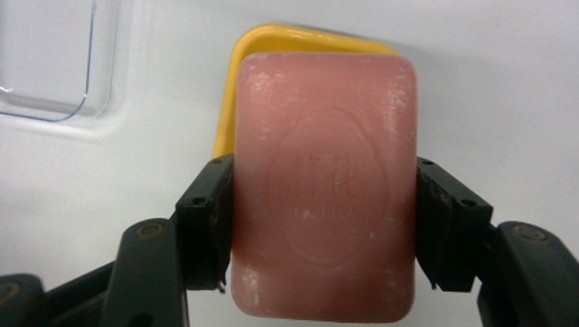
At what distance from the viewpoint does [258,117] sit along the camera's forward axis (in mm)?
72

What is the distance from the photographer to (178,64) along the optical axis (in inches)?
7.56

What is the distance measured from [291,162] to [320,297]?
0.034 m

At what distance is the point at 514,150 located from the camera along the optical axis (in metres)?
0.180

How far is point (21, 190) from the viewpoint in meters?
0.210

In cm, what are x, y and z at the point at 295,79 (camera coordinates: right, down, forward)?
(0.2, -2.0, 7.2)

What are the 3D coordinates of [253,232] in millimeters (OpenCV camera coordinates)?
(-9, 17, 75)

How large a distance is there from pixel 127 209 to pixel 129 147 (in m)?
0.043

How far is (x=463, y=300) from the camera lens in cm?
19.2

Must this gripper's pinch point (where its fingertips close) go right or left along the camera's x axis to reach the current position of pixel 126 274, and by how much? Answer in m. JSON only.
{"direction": "left", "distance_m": 0.037}

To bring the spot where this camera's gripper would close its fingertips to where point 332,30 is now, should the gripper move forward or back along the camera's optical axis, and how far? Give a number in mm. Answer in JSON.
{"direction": "forward", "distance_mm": 70}

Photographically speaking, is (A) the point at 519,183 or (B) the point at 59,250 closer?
(A) the point at 519,183

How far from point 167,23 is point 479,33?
19.3cm

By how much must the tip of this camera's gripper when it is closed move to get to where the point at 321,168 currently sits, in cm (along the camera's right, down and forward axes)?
(-0.1, -0.5, -4.2)

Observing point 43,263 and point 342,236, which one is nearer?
point 342,236

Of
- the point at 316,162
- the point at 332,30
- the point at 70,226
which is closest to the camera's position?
the point at 316,162

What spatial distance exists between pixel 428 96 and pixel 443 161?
0.137ft

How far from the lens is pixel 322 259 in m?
0.072

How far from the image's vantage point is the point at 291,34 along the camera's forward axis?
14.9 centimetres

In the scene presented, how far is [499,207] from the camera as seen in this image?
0.184 metres

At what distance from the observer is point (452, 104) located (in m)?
0.180

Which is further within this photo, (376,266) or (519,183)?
(519,183)

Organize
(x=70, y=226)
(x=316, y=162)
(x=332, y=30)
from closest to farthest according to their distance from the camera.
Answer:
(x=316, y=162) < (x=332, y=30) < (x=70, y=226)

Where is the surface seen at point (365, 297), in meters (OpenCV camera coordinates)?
(0.019, 0.033, 0.072)

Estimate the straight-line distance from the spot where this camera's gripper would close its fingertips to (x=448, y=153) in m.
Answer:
0.115

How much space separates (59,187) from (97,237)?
44mm

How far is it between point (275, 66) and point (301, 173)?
0.027 metres
